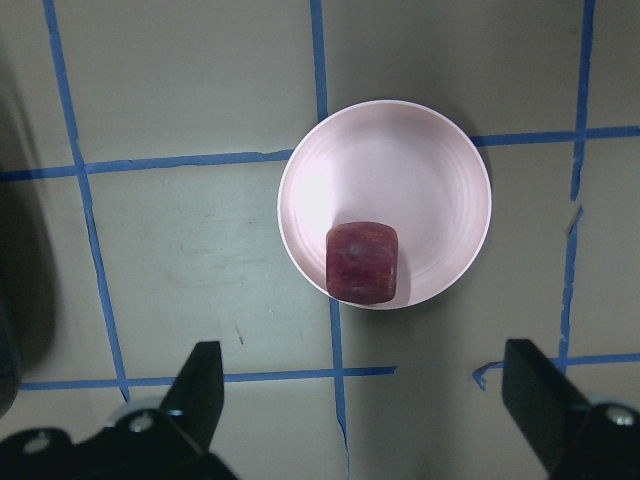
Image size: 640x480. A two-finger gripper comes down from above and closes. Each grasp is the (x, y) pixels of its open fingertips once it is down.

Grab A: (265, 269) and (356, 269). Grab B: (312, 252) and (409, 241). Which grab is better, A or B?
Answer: B

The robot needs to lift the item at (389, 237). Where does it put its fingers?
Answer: [[314, 260], [405, 263]]

